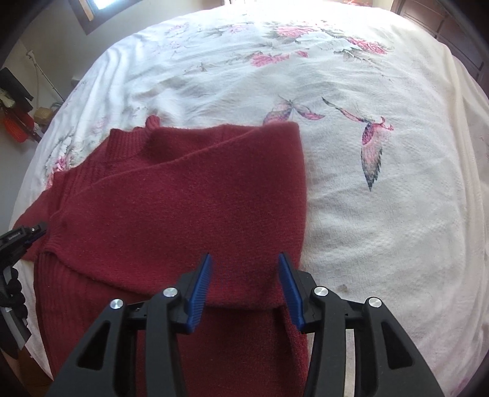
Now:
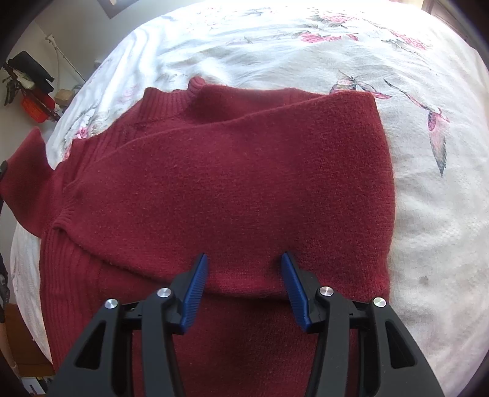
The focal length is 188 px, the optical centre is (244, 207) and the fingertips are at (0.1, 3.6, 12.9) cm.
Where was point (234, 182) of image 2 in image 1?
[172, 214]
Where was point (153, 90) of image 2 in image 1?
[117, 131]
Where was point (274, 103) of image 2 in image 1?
[209, 142]
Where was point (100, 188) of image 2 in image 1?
[80, 219]
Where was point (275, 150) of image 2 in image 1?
[204, 185]
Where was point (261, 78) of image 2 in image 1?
[204, 113]
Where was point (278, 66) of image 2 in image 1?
[221, 98]
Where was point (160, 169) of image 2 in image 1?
[124, 205]
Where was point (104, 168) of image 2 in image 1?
[82, 201]
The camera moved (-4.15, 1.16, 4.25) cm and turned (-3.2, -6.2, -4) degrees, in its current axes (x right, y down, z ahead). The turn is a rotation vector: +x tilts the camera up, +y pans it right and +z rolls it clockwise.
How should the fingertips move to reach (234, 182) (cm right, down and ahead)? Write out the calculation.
In image 1: (172, 214)
Lens distortion: too large to triangulate
Depth by eye: about 13.0 cm
Right of the camera = (x - centre x) * depth / focal length = (234 - 244) * 13.0 / 188 = -0.7 cm
Down from the camera = (y - centre y) * depth / focal length = (182 - 207) * 13.0 / 188 = -1.7 cm
From the fingertips = (right, down, depth) - fingertips = (-0.7, -1.7, 13.0) - (0.1, 3.6, 12.9) = (-0.8, -5.3, 0.1) cm
Between the fingers? no
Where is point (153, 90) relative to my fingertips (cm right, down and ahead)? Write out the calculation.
In image 1: (117, 131)
Lens distortion: too large to triangulate
Depth by eye: about 18.9 cm
Right of the camera: about -11.9 cm
Down from the camera: about -15.4 cm
From the fingertips = (right, down, depth) - fingertips = (-11.9, -15.4, 18.9) - (0.1, 3.6, 12.9) = (-12.0, -19.0, 6.0) cm
Between the fingers? no
